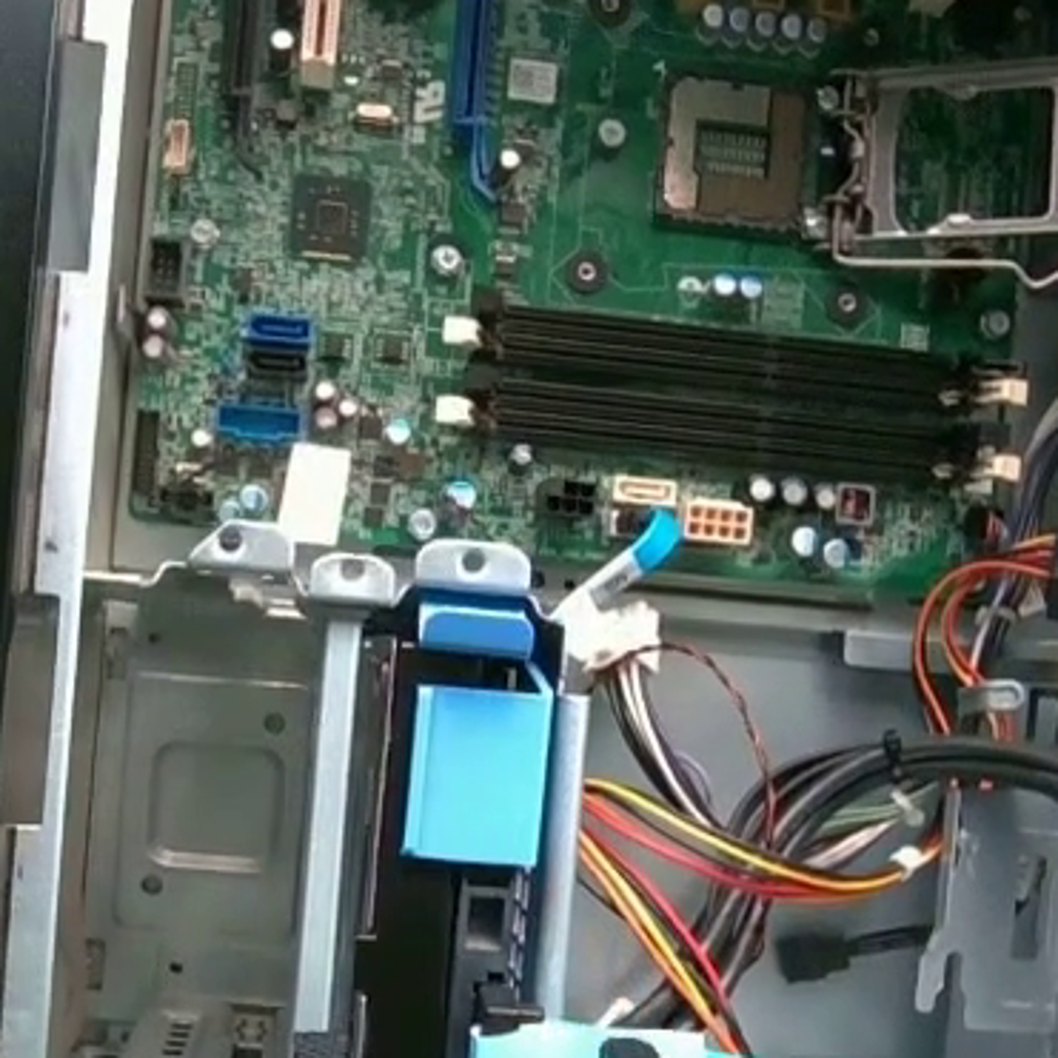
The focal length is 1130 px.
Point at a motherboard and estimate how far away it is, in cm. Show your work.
Location: (497, 272)
Edge pixels: (138, 278), (1019, 278)
Apparent size = 1019 − 138 = 881 px
Actual size ≈ 24.4 cm
Distance = focal length × actual size / apparent size = 1130 × 24.4 / 881 = 31.3 cm
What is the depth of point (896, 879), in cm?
27.0
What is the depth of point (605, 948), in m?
0.329
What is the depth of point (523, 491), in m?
0.308
